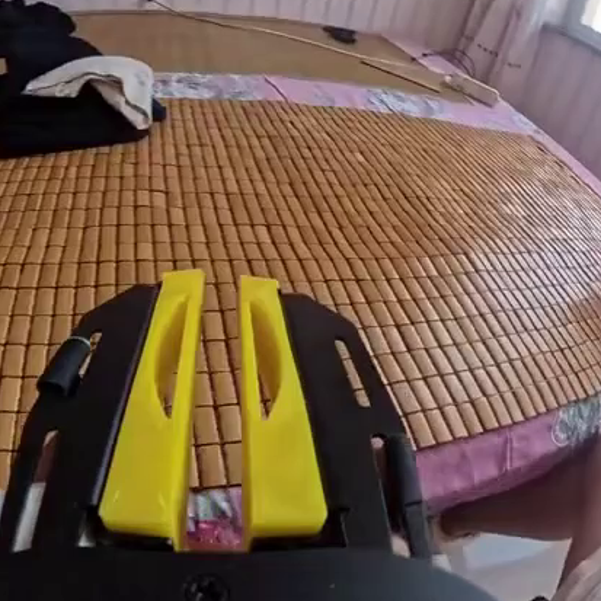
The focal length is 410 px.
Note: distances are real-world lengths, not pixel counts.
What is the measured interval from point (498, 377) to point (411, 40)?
1.976 m

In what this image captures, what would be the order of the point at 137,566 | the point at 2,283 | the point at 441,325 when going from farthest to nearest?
the point at 441,325 > the point at 2,283 > the point at 137,566

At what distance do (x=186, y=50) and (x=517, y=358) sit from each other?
123.5 cm

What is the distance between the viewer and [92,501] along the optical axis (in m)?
0.059

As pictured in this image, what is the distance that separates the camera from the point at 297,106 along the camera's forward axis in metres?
0.932

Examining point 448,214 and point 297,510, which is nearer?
point 297,510

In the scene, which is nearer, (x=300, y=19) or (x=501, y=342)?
(x=501, y=342)

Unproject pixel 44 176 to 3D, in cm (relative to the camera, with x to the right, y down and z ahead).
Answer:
(-41.6, -20.2, 56.6)

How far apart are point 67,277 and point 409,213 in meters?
0.570

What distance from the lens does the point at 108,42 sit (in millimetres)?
1084

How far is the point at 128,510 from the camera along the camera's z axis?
0.197 feet

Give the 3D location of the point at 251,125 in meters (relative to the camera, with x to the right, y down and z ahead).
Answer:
(-0.097, -0.370, 0.819)

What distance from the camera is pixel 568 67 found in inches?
58.80

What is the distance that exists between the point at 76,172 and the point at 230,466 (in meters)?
0.532

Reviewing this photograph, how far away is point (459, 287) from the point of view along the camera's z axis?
61.5 centimetres

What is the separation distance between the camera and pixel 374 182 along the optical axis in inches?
30.18

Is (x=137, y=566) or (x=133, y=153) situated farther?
(x=133, y=153)

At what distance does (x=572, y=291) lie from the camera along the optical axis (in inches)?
27.27

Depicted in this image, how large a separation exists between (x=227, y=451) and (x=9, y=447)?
0.207 meters

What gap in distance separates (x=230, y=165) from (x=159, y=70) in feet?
1.746

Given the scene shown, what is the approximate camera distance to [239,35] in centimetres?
133.7

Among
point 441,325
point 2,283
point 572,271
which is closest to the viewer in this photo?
point 2,283

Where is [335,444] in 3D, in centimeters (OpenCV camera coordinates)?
(0.7, 2.8, 7.8)
